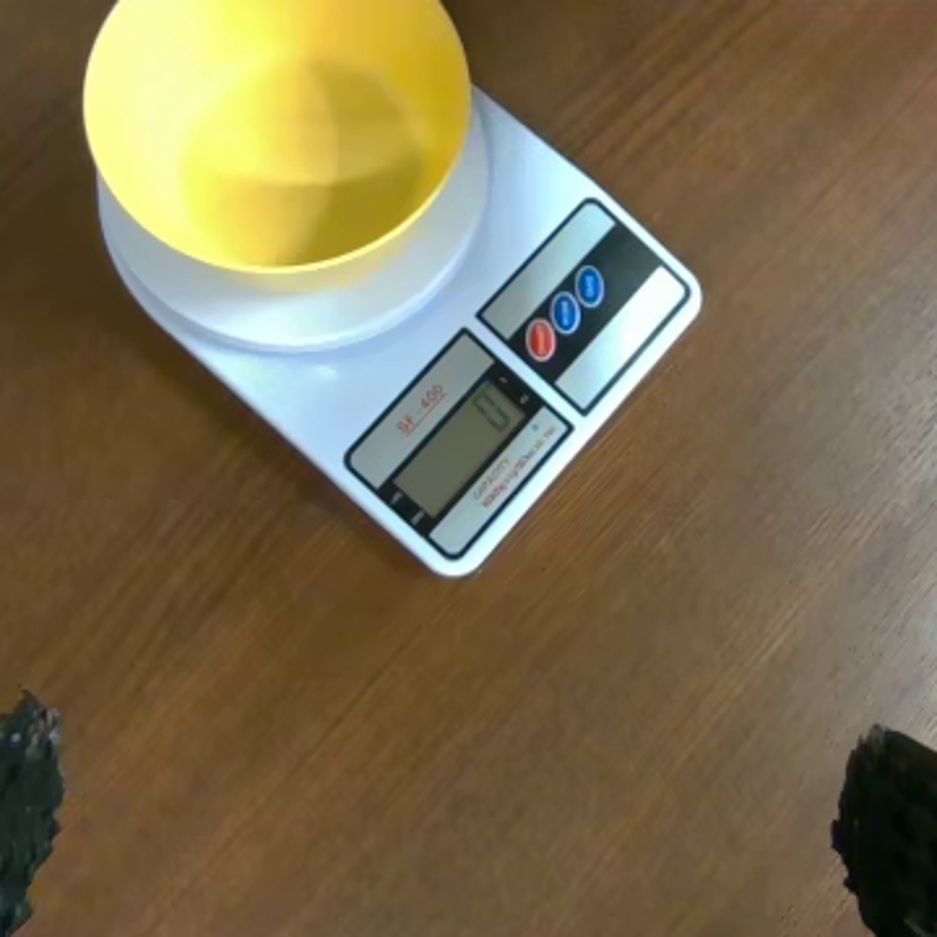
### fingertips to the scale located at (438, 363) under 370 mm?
Yes.

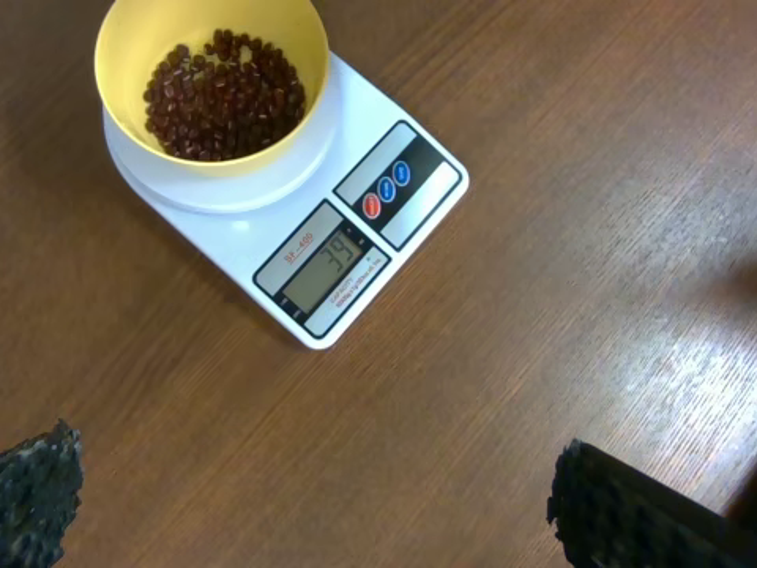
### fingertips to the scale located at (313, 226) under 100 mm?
No.

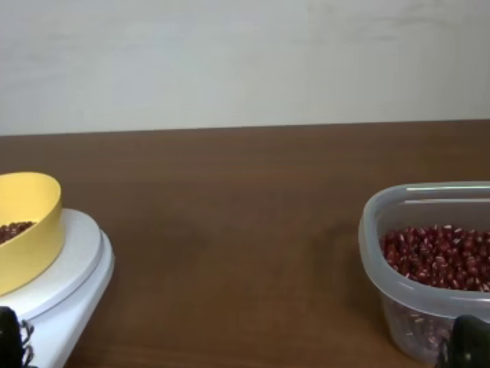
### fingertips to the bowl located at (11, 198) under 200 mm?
No.

